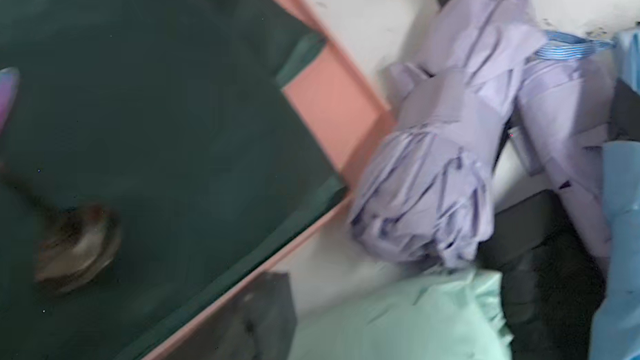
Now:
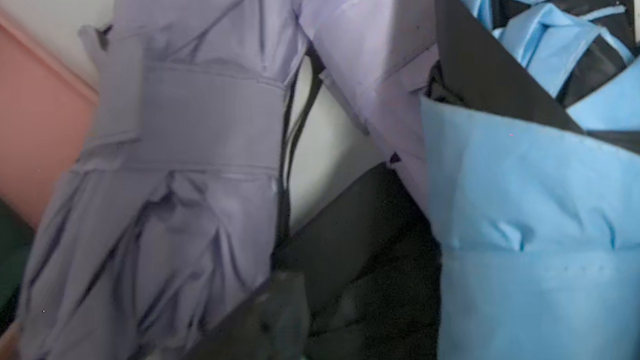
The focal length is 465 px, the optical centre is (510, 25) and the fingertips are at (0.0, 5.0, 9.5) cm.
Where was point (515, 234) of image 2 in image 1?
out of view
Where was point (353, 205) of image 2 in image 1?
[533, 207]
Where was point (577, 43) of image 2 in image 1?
out of view
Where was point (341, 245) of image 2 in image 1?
[526, 226]
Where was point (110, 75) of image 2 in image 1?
[445, 86]
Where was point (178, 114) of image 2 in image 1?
[470, 118]
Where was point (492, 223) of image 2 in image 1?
out of view
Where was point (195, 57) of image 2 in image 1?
[478, 93]
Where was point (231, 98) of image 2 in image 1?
[488, 121]
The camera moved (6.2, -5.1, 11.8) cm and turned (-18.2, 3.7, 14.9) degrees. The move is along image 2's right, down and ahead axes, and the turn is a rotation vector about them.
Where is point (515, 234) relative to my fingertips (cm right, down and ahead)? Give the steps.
In image 1: out of view, so can't triangulate
Depth by eye ≈ 9.5 cm
Right of the camera ≈ 0.1 cm
Down from the camera ≈ 4.0 cm
Offset = (right, down, depth) - fingertips = (0.1, 4.0, 9.5) - (0.0, 5.0, 9.5) = (0.1, -1.0, 0.0) cm
Between the fingers? yes
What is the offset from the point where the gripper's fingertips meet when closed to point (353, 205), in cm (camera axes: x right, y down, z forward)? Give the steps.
In image 1: (533, 207)
Lens distortion: small
Corrected for the turn = (533, 207) rotated by (18.2, -3.7, -14.9) degrees = (527, 45)
Disparity in x = 527 - 353 = 174 px
Pixels from centre = 527 - 510 = 17 px
Depth = (focal length * move right - pixels from centre * move ahead) / disparity = (465 * 6.2 - 17 * 11.8) / 174 = (2883 - 200.6) / 174 = 2682.4 / 174 = 15.4 cm
Right of the camera ≈ -5.2 cm
Down from the camera ≈ 5.6 cm
Offset = (right, down, depth) - fingertips = (-5.2, 5.6, 15.4) - (0.0, 5.0, 9.5) = (-5.2, 0.6, 5.9) cm
Between the fingers? no
